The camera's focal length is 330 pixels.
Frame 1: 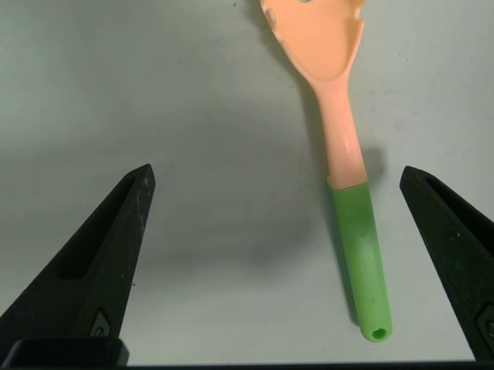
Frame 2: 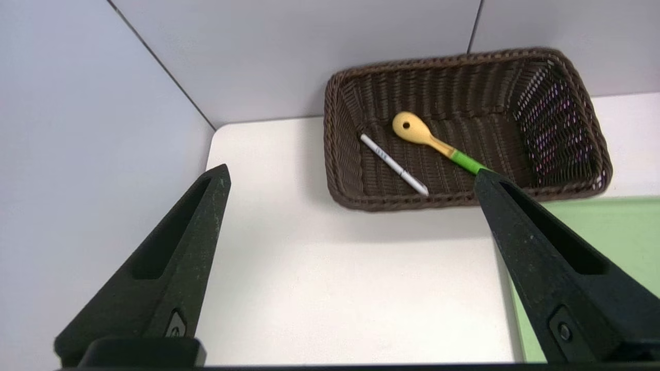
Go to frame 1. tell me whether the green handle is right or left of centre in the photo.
Right.
